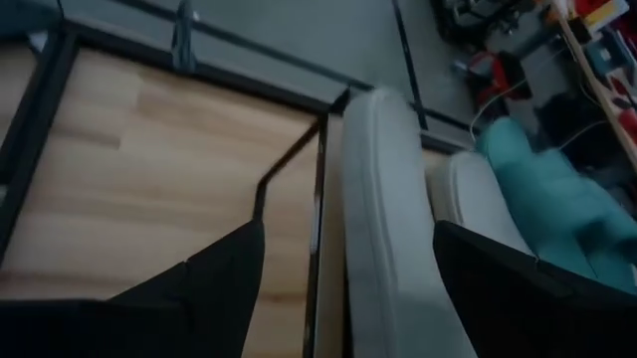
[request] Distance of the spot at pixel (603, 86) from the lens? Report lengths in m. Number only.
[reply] 1.775
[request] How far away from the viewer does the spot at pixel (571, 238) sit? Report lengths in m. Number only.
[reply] 0.299
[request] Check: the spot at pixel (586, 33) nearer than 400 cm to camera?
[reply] Yep.
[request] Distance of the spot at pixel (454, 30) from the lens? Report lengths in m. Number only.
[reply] 2.865
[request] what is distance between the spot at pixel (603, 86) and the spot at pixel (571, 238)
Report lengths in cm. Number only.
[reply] 208.0
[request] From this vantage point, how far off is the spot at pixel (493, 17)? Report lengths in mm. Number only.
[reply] 2780
